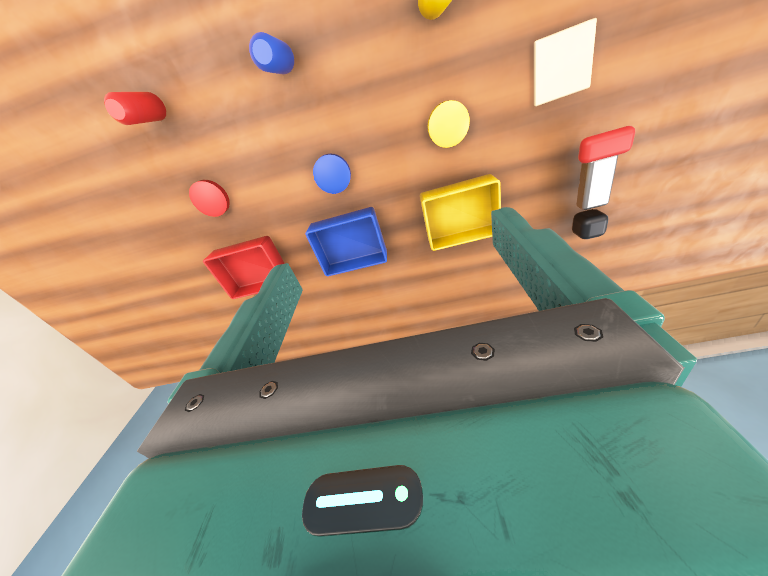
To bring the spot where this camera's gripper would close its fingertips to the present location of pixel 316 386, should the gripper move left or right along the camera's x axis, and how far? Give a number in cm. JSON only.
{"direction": "left", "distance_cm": 1.8}

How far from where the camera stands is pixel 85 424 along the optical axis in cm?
113.8

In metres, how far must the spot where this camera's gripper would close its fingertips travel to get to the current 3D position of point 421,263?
0.262

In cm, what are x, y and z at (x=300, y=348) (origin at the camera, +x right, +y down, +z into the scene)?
(-15.6, 11.3, 51.3)

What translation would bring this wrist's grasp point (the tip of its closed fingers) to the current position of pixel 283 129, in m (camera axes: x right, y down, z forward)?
(-0.114, -0.157, 0.154)

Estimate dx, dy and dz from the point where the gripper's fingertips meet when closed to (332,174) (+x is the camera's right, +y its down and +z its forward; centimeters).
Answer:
(-6.3, -11.5, 17.2)

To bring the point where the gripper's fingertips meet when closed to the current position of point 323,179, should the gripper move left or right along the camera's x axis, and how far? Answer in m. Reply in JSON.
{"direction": "left", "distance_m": 0.074}

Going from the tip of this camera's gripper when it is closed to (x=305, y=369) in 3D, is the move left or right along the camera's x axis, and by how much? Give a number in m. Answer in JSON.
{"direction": "left", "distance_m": 0.022}

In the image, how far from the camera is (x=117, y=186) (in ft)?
1.115

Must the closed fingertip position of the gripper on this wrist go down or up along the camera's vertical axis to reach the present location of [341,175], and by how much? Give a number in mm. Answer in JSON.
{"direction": "up", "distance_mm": 114}

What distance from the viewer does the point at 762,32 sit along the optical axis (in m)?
0.261

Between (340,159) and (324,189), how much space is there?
1.59 inches

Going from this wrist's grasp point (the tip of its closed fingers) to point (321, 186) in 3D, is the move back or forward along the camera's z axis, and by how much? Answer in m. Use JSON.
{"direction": "forward", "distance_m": 0.181}

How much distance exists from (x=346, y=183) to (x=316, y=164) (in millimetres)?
39

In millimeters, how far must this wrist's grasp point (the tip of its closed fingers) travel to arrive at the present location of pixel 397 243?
241

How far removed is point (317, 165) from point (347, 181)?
0.124 feet

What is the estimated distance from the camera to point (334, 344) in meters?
0.508

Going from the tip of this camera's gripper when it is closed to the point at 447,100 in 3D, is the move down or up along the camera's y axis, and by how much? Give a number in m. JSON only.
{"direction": "up", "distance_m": 0.179}

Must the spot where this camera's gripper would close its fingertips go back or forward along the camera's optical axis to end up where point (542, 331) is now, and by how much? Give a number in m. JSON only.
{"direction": "back", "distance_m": 0.093}

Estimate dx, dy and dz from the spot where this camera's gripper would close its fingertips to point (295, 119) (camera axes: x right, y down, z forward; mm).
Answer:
(-99, -165, 148)
